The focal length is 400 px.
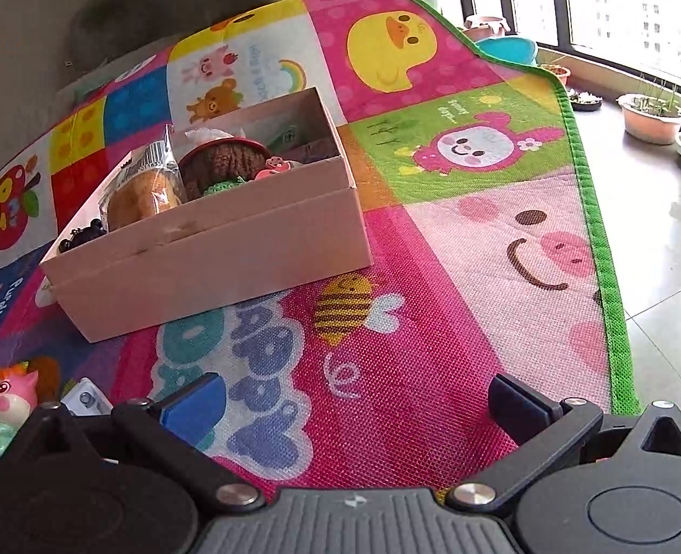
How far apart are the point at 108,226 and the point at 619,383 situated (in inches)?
11.82

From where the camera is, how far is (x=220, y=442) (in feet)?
0.525

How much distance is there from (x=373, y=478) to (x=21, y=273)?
48.0 centimetres

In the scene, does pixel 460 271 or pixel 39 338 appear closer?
pixel 460 271

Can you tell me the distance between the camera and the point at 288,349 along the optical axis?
19.4 cm

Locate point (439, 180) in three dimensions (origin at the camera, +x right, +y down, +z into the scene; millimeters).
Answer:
(75, -74, 297)

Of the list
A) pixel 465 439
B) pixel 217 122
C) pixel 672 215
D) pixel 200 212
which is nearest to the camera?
pixel 465 439

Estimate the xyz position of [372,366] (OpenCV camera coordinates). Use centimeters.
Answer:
(1.4, 3.9, 17.3)

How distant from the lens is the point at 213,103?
0.440 m

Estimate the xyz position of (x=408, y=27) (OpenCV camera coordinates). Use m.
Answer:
(0.084, -0.321, 0.443)

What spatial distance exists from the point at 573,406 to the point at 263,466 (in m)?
0.117

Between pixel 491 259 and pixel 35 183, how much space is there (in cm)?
57.5

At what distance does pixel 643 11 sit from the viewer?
1.315m

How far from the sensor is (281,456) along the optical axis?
148 millimetres

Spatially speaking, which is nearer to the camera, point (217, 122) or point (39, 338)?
point (39, 338)

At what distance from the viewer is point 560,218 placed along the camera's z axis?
23.0 centimetres

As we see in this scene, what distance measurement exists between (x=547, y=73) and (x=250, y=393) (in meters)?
0.461

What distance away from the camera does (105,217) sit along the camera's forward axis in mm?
242

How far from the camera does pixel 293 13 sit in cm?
44.9

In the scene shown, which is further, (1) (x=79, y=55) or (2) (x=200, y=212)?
(1) (x=79, y=55)

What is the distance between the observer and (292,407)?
0.166 metres

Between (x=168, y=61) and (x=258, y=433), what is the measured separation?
0.508 metres

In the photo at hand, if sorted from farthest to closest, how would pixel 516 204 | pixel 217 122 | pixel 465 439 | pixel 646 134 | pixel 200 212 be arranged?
pixel 646 134, pixel 217 122, pixel 516 204, pixel 200 212, pixel 465 439
